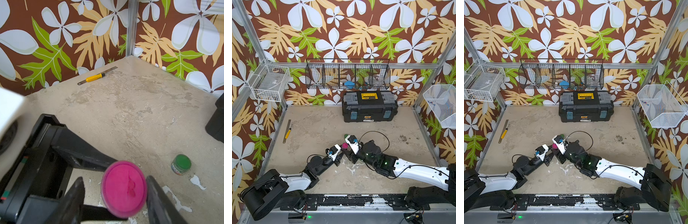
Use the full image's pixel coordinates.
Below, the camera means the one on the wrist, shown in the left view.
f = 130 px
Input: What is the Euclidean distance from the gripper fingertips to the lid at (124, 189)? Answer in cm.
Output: 1.0 centimetres
